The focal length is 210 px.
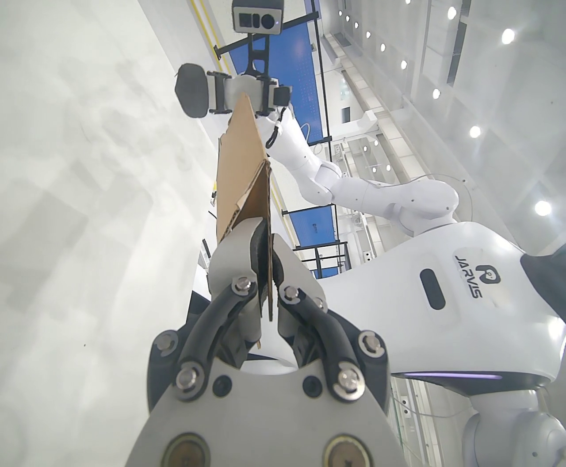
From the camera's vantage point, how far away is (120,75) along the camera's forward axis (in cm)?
32.9

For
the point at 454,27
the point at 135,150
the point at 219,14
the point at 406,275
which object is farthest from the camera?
the point at 454,27

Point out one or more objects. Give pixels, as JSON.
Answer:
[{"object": "carton", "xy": [239, 169]}]

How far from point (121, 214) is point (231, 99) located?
0.231 meters

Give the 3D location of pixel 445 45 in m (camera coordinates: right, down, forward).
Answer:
(2.994, -3.271, 3.227)

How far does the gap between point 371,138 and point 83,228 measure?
256.92 inches

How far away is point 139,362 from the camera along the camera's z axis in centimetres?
29.6

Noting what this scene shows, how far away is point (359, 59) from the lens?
214.50 inches

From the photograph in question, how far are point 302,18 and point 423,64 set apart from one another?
3403 mm

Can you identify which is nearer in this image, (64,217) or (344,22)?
(64,217)

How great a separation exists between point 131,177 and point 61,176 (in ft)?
0.349

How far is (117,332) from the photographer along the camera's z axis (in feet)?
0.892

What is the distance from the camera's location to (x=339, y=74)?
544.4cm

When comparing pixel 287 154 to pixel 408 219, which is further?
pixel 408 219

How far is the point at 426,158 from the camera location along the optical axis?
4.473m

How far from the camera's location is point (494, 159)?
10.214 feet

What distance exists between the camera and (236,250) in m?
0.104

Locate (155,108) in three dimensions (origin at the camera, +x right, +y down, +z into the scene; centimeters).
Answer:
(-23.0, -25.7, 40.8)
